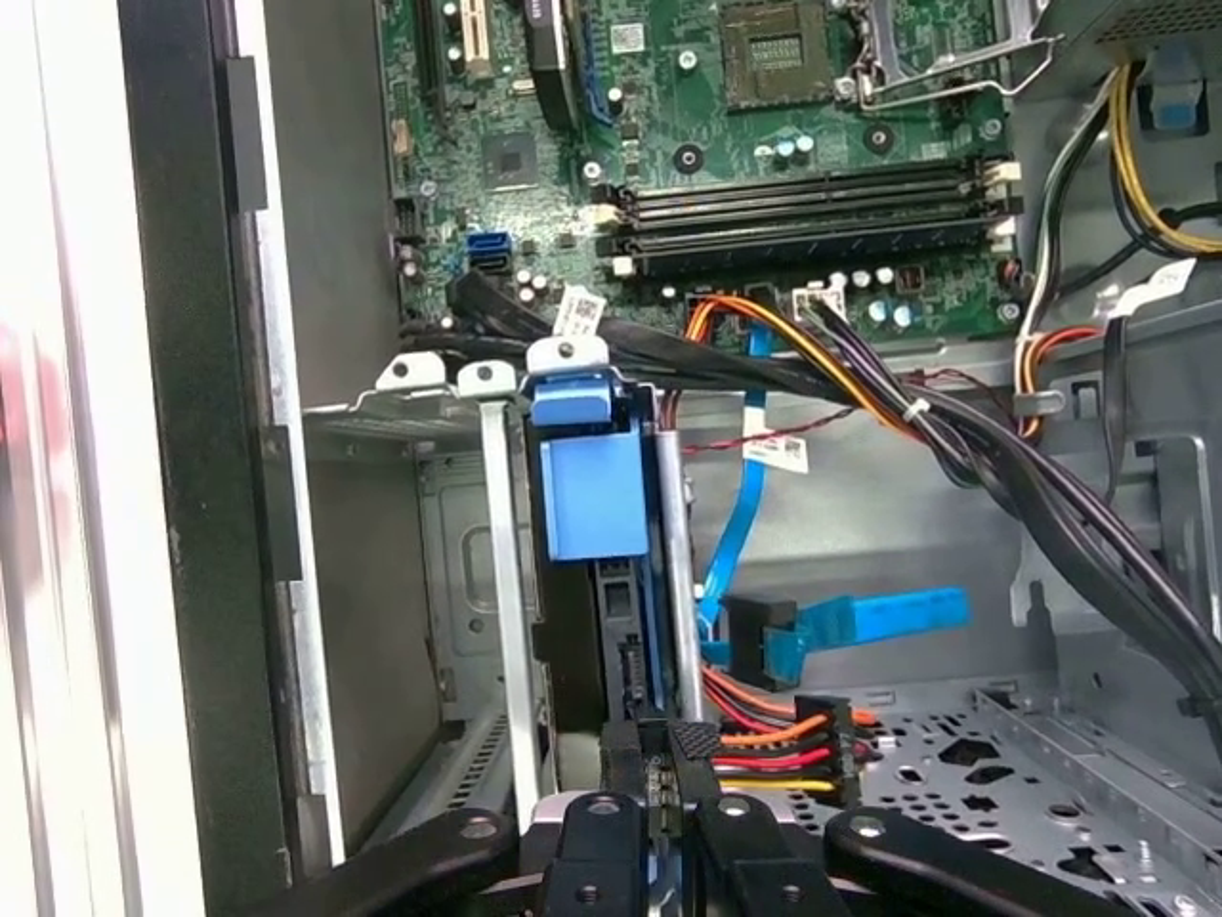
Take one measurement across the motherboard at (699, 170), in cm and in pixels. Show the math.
Actual span ≈ 23.8 cm
Endpoints: (392, 170), (1016, 170)
Apparent span = 1016 − 392 = 624 px
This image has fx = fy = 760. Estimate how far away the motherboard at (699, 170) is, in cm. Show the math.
Depth = focal length × actual span ÷ apparent span = 760 × 23.8 ÷ 624 = 29.0 cm
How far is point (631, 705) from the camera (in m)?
0.17
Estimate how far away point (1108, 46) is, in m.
0.27
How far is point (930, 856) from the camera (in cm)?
10.1
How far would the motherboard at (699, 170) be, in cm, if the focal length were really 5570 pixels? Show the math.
Depth = focal length × actual span ÷ apparent span = 5570 × 23.8 ÷ 624 = 212.4 cm
